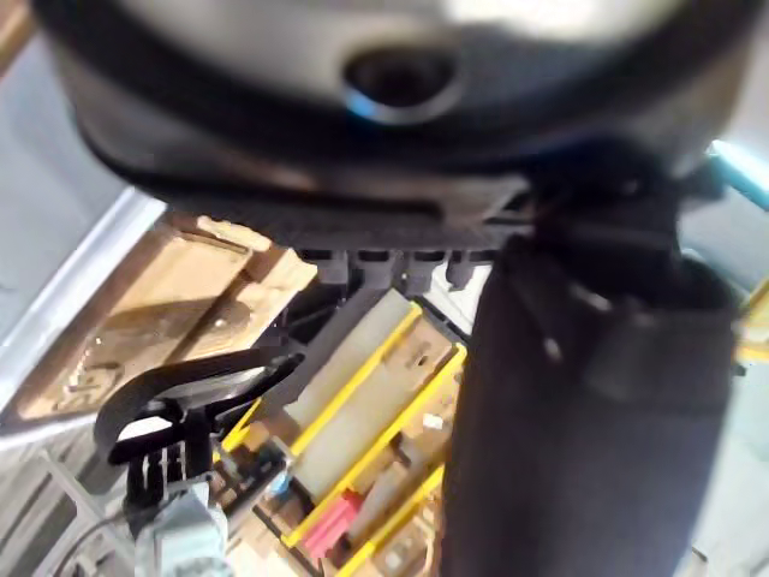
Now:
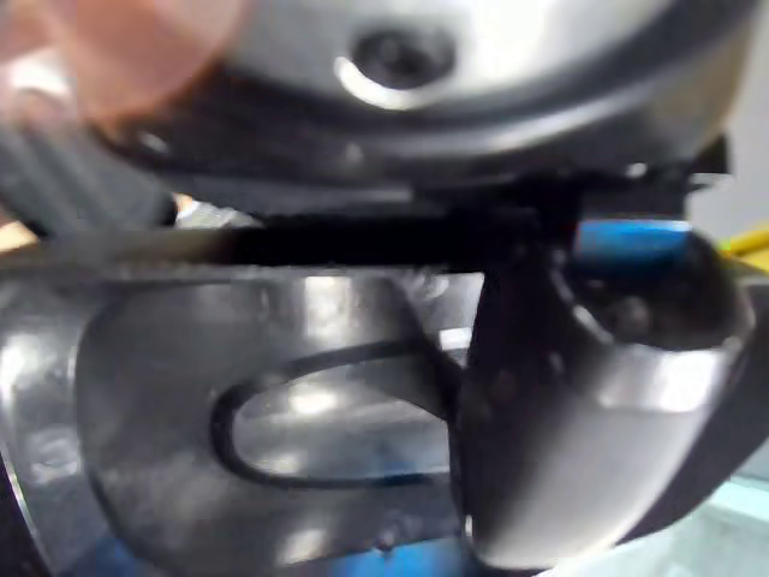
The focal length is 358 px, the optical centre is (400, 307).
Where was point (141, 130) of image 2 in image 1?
moved
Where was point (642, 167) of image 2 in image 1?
moved
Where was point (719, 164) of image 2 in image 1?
on the gripper
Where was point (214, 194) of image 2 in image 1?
on the gripper
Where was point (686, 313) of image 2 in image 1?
on the gripper
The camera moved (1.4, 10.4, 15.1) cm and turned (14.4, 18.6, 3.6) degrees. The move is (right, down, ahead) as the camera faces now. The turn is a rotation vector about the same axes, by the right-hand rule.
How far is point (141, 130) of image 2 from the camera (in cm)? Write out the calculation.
Match in image 1: it moved, so can't triangulate
Depth by eye: about 6.6 cm
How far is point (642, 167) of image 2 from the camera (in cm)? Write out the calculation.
Match in image 1: it moved, so can't triangulate
Depth by eye: about 5.4 cm
